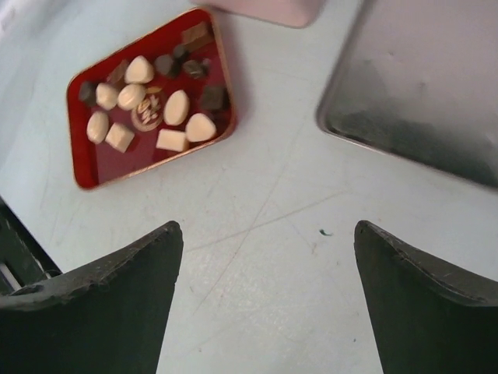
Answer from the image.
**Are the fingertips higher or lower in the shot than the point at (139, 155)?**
lower

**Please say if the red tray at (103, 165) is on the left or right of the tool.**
left

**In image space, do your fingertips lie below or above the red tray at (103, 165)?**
below

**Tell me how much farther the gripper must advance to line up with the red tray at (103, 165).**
21.9 centimeters

